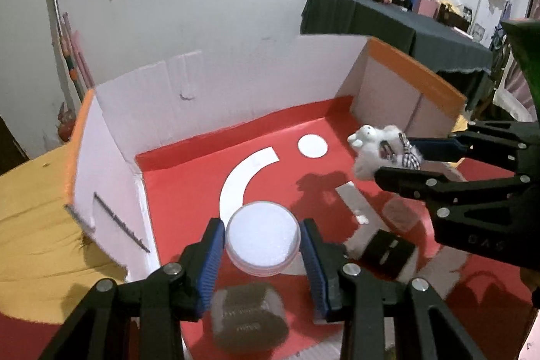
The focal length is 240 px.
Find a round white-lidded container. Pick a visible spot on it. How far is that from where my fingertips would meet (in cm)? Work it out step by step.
Where the fingertips would meet: at (260, 227), depth: about 13.1 cm
Round white-lidded container: at (262, 239), depth: about 11.5 cm
Ahead = object depth - fingertip depth = 11.5 - 13.1 = -1.6 cm
Right of the fingertips: about 0.1 cm
Down from the fingertips: about 0.2 cm
Total distance = sqrt(ahead^2 + right^2 + down^2) = sqrt((-1.6)^2 + 0.1^2 + 0.2^2) = 1.6 cm
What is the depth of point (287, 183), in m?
0.22
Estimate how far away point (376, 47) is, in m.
0.21
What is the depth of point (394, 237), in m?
0.16
